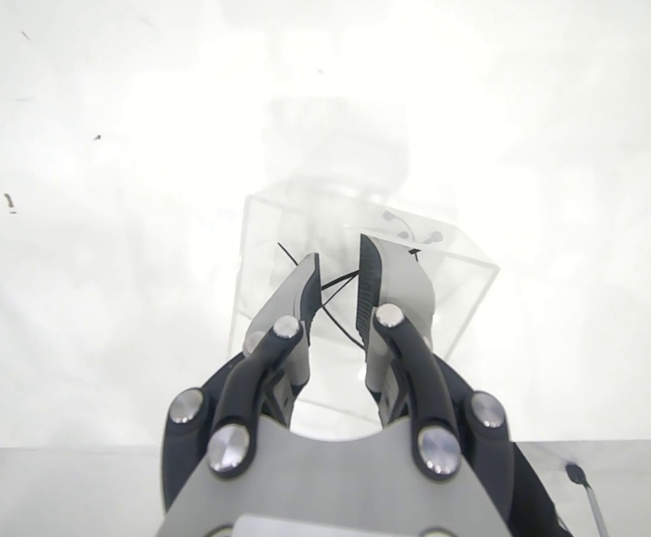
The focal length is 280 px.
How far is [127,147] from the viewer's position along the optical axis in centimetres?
14.3

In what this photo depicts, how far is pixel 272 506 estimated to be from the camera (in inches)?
2.12

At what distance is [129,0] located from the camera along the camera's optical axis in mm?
114

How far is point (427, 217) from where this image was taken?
0.443ft

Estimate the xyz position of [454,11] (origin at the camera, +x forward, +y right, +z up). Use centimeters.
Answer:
(9.8, 5.0, 9.8)

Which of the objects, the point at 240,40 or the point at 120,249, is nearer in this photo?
the point at 240,40

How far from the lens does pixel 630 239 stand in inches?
4.88

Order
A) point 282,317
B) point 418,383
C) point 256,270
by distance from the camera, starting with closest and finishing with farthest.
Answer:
1. point 418,383
2. point 282,317
3. point 256,270

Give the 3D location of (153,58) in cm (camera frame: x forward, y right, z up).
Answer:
(12.2, -7.6, 9.4)

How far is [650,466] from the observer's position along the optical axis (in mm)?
1059

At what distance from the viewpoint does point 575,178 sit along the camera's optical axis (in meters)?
0.116

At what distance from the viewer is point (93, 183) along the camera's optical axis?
15.5cm

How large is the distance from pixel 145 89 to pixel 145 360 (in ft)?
0.580

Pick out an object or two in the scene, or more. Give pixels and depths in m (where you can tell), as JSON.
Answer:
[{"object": "small clear plastic box", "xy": [466, 293]}, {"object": "white table", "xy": [102, 100], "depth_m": 0.134}]

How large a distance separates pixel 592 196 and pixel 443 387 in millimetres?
121

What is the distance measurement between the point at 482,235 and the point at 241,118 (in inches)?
5.13

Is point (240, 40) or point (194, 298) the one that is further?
point (194, 298)

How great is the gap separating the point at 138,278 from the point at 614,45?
25.8 cm
